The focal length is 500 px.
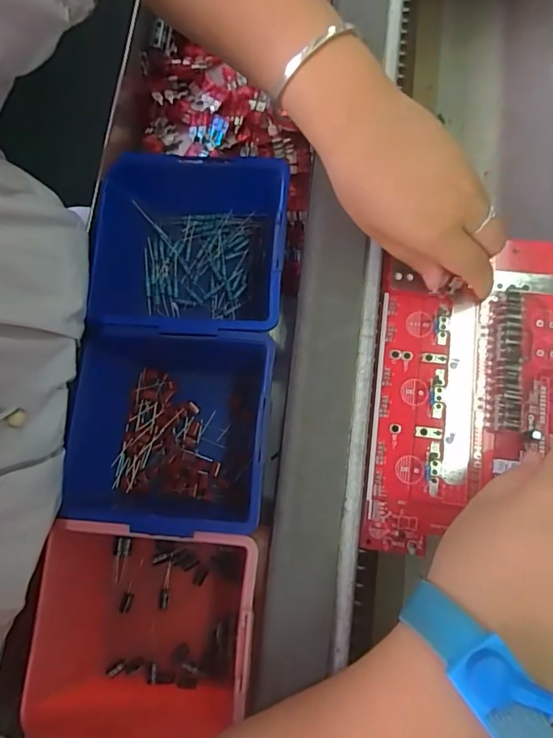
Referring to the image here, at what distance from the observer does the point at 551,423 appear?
0.288 m

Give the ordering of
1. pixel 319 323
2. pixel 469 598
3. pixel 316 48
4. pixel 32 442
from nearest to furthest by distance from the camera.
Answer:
pixel 469 598
pixel 316 48
pixel 32 442
pixel 319 323

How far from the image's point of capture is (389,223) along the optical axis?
0.263 meters

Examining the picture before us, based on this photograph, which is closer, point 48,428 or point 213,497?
point 48,428

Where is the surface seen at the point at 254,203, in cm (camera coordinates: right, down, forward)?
(-1.6, -12.1, 36.4)

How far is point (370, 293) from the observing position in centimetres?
30.8

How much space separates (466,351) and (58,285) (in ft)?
0.799

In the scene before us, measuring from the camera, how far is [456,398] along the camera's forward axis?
0.297 meters

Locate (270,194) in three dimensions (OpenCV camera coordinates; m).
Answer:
(-0.004, -0.123, 0.350)

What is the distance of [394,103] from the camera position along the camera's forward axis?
257mm

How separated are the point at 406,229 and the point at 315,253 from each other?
73mm

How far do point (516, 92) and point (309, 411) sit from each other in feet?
1.332

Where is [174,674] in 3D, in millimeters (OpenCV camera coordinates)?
(-65, 196, 318)

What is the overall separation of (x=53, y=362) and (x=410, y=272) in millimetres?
221

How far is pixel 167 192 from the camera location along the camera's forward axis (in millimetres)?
360

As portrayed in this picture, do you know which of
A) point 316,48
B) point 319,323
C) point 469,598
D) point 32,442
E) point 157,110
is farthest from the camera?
point 157,110

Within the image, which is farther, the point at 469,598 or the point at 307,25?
the point at 307,25

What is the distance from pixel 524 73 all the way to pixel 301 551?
0.490 metres

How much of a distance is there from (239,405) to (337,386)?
0.276 ft

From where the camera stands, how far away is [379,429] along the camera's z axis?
11.70 inches

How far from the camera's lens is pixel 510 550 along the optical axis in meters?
0.199

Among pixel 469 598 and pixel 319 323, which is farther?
pixel 319 323

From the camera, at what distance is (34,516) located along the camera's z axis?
0.871 ft
